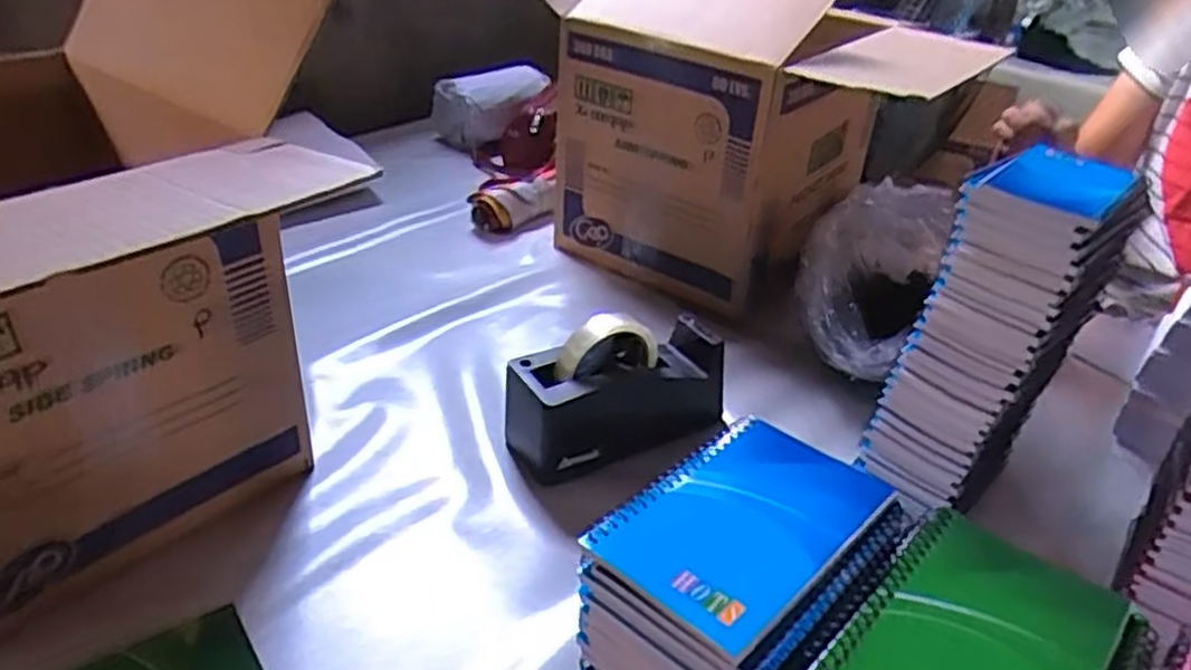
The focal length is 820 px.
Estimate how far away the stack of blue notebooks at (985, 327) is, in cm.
67.8
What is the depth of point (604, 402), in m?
0.71
